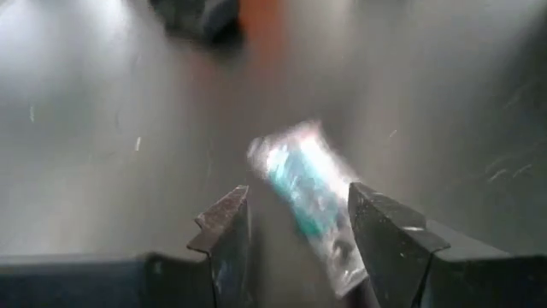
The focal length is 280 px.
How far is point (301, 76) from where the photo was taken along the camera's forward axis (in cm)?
18.0

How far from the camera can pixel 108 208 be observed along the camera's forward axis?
14.1 centimetres

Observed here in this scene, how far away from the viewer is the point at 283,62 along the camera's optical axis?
189mm

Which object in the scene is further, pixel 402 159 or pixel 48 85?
pixel 48 85

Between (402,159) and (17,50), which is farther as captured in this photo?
(17,50)

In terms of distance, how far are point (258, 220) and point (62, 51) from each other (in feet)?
0.689

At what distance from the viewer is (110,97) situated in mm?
183

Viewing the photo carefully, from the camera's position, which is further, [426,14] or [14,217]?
[426,14]

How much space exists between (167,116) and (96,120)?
47 mm

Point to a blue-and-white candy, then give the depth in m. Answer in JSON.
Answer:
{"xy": [308, 192], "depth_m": 0.136}

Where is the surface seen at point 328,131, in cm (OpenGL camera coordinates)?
(3.1, 1.2, -15.5)

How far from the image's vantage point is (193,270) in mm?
50

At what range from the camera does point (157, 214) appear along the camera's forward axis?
0.137 metres

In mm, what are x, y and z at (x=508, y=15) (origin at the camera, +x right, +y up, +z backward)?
(169, 97, -197)

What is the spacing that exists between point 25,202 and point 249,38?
170 mm

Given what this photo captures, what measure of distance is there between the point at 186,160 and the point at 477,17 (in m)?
0.225

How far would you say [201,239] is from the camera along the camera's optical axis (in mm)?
64

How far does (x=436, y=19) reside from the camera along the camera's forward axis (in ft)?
0.661
